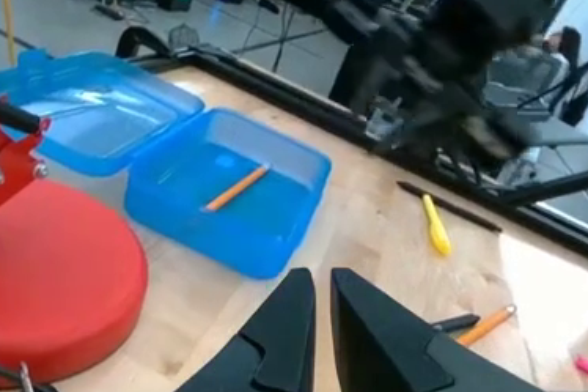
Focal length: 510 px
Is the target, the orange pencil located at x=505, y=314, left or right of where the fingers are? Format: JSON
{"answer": "right"}
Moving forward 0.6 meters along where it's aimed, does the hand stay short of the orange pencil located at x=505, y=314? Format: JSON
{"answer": false}
